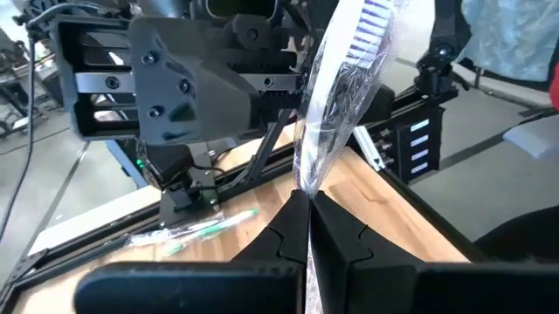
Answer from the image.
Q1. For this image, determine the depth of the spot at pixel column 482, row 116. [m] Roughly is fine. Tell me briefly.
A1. Estimated at 2.1 m.

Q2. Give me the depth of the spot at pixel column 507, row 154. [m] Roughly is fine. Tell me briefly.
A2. Depth: 1.7 m.

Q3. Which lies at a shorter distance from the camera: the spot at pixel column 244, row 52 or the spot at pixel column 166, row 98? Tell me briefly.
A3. Should be the spot at pixel column 166, row 98.

